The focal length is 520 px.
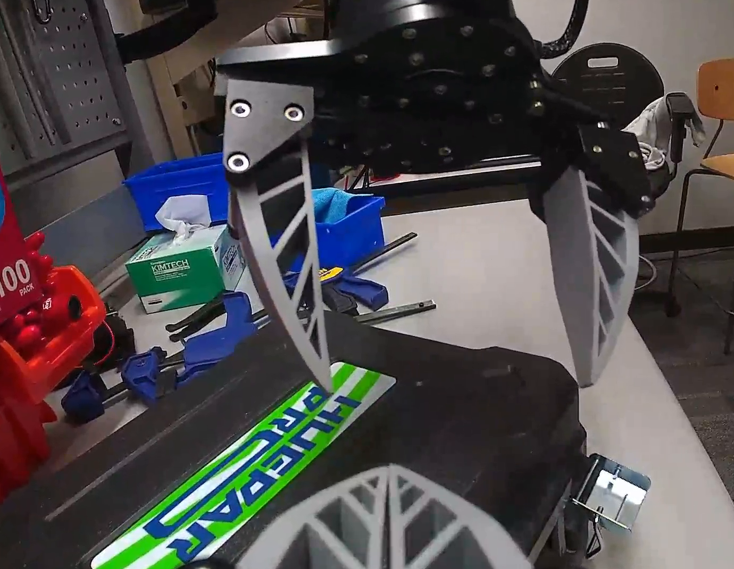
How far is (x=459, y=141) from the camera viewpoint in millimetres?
194

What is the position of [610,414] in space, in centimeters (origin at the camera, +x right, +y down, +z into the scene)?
(18.1, 9.4, 36.2)

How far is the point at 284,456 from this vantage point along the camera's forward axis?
22.4 cm

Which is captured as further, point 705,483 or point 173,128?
point 173,128

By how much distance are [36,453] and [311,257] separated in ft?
1.375

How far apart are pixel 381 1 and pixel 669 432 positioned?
33.0 centimetres

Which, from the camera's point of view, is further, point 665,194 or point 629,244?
point 665,194

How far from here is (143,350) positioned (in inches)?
23.28

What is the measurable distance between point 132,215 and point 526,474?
2.250ft

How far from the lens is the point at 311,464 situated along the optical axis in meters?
0.216

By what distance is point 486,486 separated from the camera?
18.9cm

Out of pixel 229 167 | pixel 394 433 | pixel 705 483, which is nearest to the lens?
pixel 229 167

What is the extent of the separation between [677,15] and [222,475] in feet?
8.765

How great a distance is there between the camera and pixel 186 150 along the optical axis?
43.09 inches

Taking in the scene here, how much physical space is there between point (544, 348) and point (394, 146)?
319mm

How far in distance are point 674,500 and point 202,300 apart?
57.2 centimetres

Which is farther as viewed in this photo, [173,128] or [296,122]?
[173,128]

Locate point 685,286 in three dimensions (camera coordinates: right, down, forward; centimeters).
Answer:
(139.0, -0.5, 213.6)

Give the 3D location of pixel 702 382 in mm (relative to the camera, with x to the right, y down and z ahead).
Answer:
(1115, 313, 1588)

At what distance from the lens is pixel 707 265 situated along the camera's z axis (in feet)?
7.457

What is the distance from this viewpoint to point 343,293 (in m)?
0.599

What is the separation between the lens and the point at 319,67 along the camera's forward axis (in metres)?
0.166

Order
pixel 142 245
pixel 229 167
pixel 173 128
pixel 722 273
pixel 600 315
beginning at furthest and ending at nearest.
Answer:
pixel 722 273, pixel 173 128, pixel 142 245, pixel 600 315, pixel 229 167
